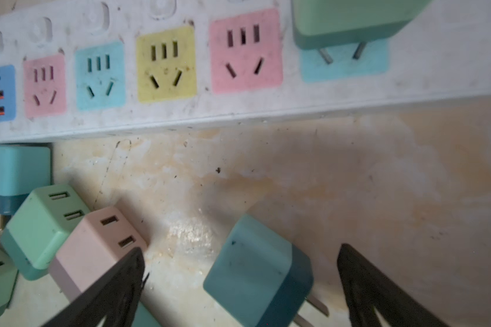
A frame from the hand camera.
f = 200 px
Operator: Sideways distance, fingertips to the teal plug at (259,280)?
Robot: 0.011 m to the right, approximately.
